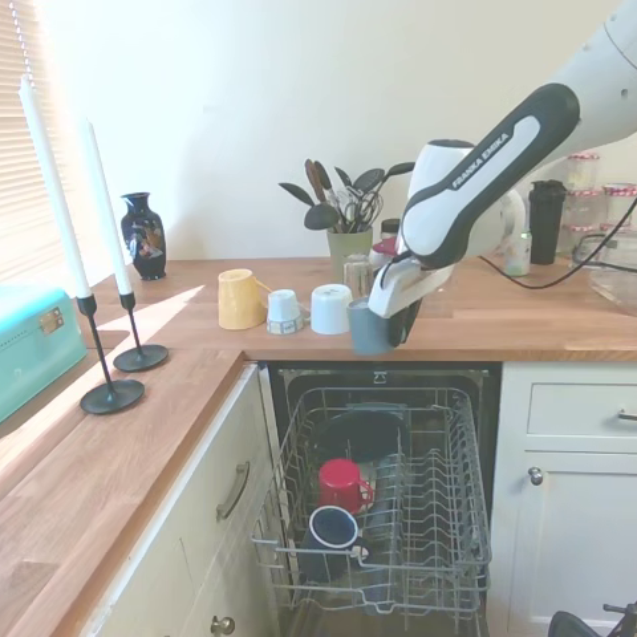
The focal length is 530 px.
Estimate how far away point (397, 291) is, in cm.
78.5
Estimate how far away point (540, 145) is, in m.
0.535
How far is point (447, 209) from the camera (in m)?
0.620
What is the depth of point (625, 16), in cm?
48.2
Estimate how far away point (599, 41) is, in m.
0.507
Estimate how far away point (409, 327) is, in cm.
91.1
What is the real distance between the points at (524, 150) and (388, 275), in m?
0.277
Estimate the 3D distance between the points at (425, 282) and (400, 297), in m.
0.072
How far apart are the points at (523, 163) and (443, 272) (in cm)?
35.3
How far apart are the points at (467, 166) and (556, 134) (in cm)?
9.9
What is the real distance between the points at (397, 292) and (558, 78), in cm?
35.2
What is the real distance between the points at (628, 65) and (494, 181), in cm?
15.5
